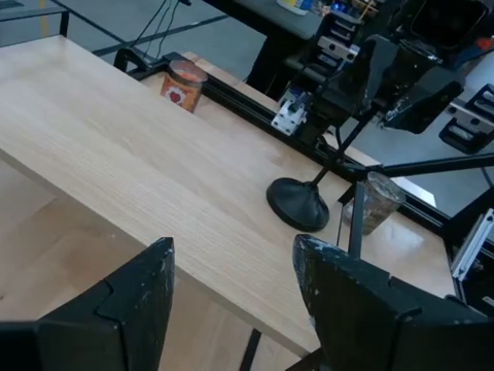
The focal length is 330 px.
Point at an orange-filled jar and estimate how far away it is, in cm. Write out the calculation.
Position in the image: (185, 77)
Edge pixels: (164, 77), (201, 91)
Span in pixels = √((201 − 164)² + (91 − 77)²) = 40 px
Physical span ≈ 7.2 cm
Distance from the camera = focal length × physical span / span in pixels = 330 × 7.2 / 40 = 59.4 cm
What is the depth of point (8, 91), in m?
0.304
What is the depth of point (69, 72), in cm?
36.1
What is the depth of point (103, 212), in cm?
24.7
